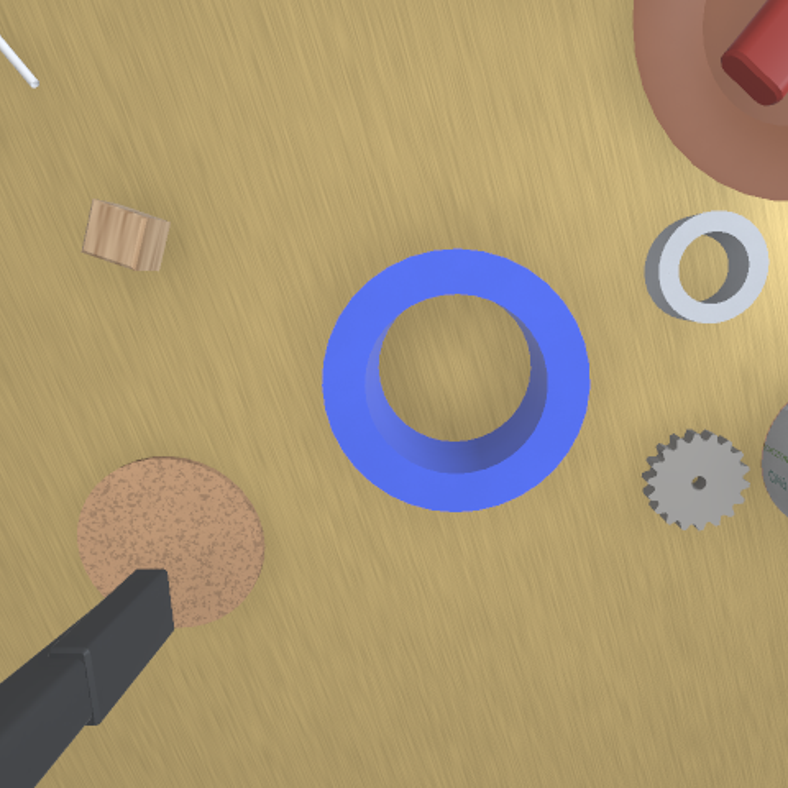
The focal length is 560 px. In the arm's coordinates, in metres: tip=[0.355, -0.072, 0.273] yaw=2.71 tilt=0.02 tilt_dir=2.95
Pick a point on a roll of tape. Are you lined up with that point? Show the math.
Roll of tape: pixel (485, 457)
Going straight down, the gripper lands at: (459, 384)
Offset right in the picture ≈ 0.010 m
Offset up in the picture ≈ -0.027 m
Picture right, in the arm's axes = (cos(yaw), sin(yaw)) = (cos(2.71), sin(2.71)) = (-0.908, 0.418)
Picture up, in the arm's axes = (-sin(yaw), cos(yaw)) = (-0.418, -0.908)
Move = offset right × picture right + offset up × picture up = 0.010 × (-0.908, 0.418) + (-0.027) × (-0.418, -0.908) = (0.002, 0.029) m
New position = tip + move = (0.355, -0.072) + (0.002, 0.029) = (0.357, -0.043) m
Length of the move = √(0.002² + 0.029²) = 0.029 m
Lined up (within 0.02 m)? 0.029 ≥ 0.02, so no
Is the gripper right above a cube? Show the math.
Cube: pixel (125, 237)
Going straight down, the gripper lands at: (459, 384)
Offset right in the picture ≈ -0.145 m
Offset up in the picture ≈ 0.070 m
Picture right, in the arm's axes = (cos(yaw), sin(yaw)) = (cos(2.71), sin(2.71)) = (-0.908, 0.418)
Picture up, in the arm's axes = (-sin(yaw), cos(yaw)) = (-0.418, -0.908)
Move = offset right × picture right + offset up × picture up = -0.145 × (-0.908, 0.418) + 0.070 × (-0.418, -0.908) = (0.102, -0.124) m
New position = tip + move = (0.355, -0.072) + (0.102, -0.124) = (0.457, -0.196) m
Length of the move = √(0.102² + (-0.124)²) = 0.161 m
Lined up (within 0.02 m)? 0.161 ≥ 0.02, so no
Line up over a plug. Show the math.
Plug: pixel (775, 50)
Going straight down, the gripper lands at: (459, 384)
Offset right in the picture ≈ 0.130 m
Offset up in the picture ≈ 0.145 m
Picture right, in the arm's axes = (cos(yaw), sin(yaw)) = (cos(2.71), sin(2.71)) = (-0.908, 0.418)
Picture up, in the arm's axes = (-sin(yaw), cos(yaw)) = (-0.418, -0.908)
Move = offset right × picture right + offset up × picture up = 0.130 × (-0.908, 0.418) + 0.145 × (-0.418, -0.908) = (-0.179, -0.077) m
New position = tip + move = (0.355, -0.072) + (-0.179, -0.077) = (0.176, -0.149) m
Length of the move = √((-0.179)² + (-0.077)²) = 0.195 m
Already lined up (within 0.02 m)? 0.195 ≥ 0.02, so no
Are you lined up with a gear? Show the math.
Gear: pixel (710, 486)
Going straight down, the gripper lands at: (459, 384)
Offset right in the picture ≈ 0.127 m
Offset up in the picture ≈ -0.052 m
Picture right, in the arm's axes = (cos(yaw), sin(yaw)) = (cos(2.71), sin(2.71)) = (-0.908, 0.418)
Picture up, in the arm's axes = (-sin(yaw), cos(yaw)) = (-0.418, -0.908)
Move = offset right × picture right + offset up × picture up = 0.127 × (-0.908, 0.418) + (-0.052) × (-0.418, -0.908) = (-0.094, 0.100) m
New position = tip + move = (0.355, -0.072) + (-0.094, 0.100) = (0.261, 0.028) m
Length of the move = √((-0.094)² + 0.100²) = 0.137 m
Lined up (within 0.02 m)? 0.137 ≥ 0.02, so no
